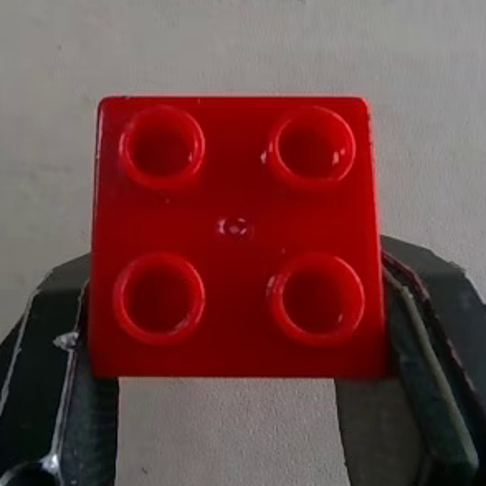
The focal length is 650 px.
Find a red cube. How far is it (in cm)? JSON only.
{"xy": [237, 260], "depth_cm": 7.1}
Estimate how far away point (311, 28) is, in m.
0.139
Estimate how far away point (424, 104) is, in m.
0.132
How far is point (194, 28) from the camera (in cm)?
13.9
